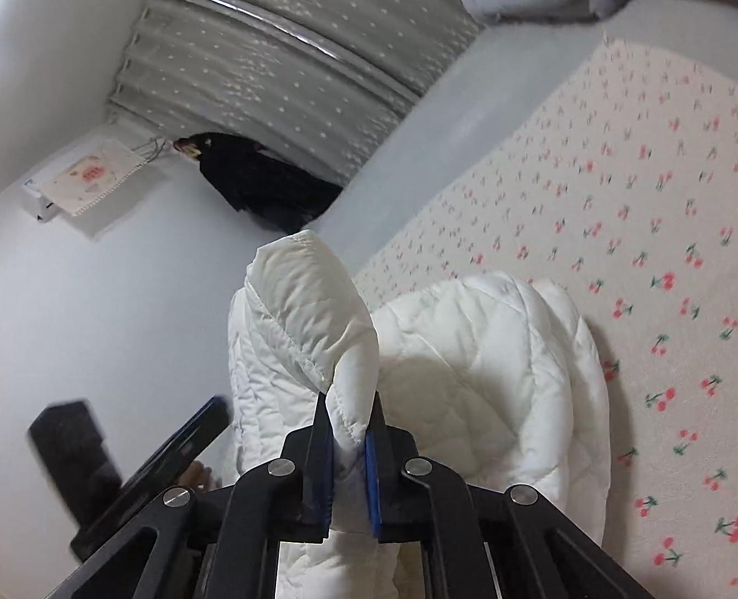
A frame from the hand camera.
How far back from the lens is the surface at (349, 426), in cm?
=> Its depth is about 10.3 centimetres.
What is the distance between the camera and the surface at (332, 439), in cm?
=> Roughly 9.9 centimetres from the viewpoint.
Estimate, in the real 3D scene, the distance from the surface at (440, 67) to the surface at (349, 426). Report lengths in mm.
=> About 2141 millimetres apart.
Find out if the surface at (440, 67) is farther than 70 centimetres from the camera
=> yes
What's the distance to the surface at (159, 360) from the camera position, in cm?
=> 136.9 centimetres.
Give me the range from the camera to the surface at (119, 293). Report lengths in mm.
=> It's 1404 millimetres away.
